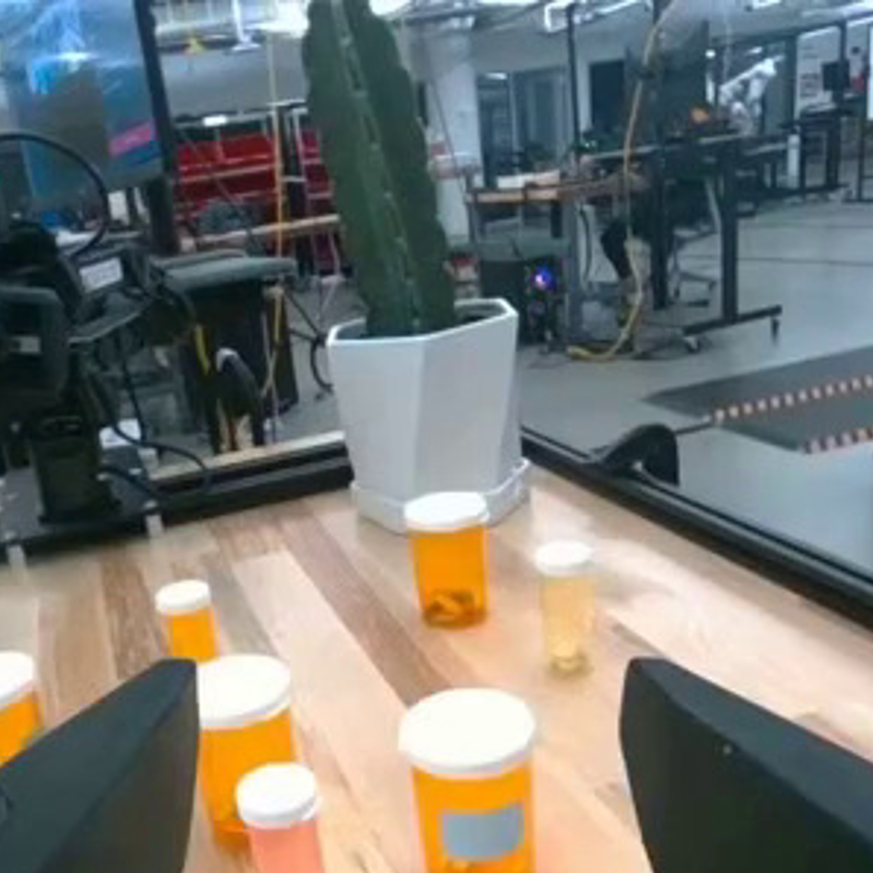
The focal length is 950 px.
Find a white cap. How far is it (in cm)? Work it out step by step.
Position in the image: (470, 727)
Opposite edges: (399, 733), (534, 733)
Size in the image = 534 - 399 = 135 px
Real size: about 4.5 cm
Distance = focal length * real size / size in the image = 950 * 4.5 / 135 = 31.7 cm
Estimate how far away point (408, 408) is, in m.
0.647
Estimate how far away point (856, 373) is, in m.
3.867
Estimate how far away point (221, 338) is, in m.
1.489
